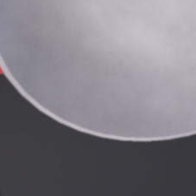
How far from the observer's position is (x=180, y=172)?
1.168ft

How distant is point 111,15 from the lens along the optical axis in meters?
0.21

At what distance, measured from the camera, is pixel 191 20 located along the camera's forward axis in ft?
0.71

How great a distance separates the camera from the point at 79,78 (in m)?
0.23

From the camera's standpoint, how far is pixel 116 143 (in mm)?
316

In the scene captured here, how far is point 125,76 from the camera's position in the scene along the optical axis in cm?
24.1

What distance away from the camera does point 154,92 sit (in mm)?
244

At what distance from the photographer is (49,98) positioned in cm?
21.8

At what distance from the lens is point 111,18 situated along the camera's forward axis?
215 mm
